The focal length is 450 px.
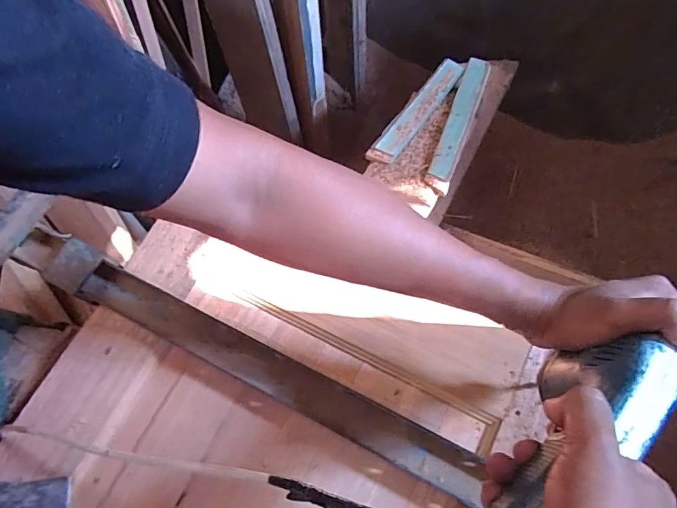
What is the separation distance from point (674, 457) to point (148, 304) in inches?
54.39

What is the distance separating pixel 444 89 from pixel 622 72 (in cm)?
88.9

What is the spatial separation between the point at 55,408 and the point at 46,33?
49.1cm

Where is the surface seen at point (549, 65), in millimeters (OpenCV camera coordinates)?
(672, -598, 1436)

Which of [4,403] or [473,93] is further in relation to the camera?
[473,93]

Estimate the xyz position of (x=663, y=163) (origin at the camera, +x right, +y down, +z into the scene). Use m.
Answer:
(1.084, -0.301, 1.481)

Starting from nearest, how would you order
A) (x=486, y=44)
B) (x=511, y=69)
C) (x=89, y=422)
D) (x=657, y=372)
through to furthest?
(x=657, y=372), (x=89, y=422), (x=511, y=69), (x=486, y=44)

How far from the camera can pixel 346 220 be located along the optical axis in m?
0.307

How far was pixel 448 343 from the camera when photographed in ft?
1.761

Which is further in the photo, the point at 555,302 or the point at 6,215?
the point at 6,215

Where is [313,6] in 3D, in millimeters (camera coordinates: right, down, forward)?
(-47, -482, 901)

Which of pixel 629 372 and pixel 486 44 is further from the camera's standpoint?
pixel 486 44

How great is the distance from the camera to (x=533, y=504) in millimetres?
224

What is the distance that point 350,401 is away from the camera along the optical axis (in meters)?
0.505

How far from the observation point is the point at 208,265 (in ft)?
1.958

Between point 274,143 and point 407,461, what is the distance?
0.382 m

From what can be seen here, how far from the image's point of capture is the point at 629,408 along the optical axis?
0.788 feet

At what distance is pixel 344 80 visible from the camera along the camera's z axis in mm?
1375

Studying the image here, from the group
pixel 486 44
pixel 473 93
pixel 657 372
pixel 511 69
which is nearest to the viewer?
pixel 657 372

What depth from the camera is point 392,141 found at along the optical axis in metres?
0.810

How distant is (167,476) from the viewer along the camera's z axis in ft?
1.673

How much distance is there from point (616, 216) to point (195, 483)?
66.36 inches

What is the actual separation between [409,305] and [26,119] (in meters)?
0.439
